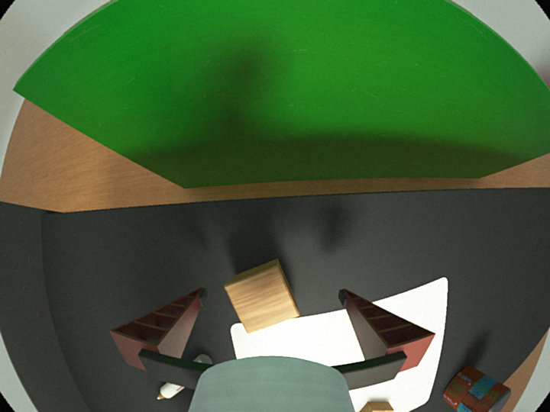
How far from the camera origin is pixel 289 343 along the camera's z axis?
0.590 ft

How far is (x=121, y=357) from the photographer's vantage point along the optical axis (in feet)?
0.570

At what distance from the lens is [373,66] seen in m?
0.246

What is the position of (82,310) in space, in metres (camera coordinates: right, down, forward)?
(-0.285, 0.156, 0.182)

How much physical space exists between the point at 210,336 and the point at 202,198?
842mm

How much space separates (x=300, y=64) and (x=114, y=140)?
0.464 metres

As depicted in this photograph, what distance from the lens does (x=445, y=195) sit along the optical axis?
0.653 feet

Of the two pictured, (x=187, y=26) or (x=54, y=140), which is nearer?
(x=187, y=26)

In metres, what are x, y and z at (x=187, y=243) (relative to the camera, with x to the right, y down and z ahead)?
(-0.089, 0.038, 0.196)

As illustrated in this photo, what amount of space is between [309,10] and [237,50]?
11.1 centimetres

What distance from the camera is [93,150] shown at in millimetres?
1014

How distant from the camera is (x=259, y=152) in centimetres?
60.1

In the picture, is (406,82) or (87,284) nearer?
(87,284)

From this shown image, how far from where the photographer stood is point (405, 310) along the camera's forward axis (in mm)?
181

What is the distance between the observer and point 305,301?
7.35 inches

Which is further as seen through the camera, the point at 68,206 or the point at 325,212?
the point at 68,206

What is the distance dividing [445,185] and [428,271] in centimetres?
116.6

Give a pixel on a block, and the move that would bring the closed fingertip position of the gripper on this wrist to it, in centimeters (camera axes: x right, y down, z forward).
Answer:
[262,297], offset (-0.8, 0.1, -0.1)
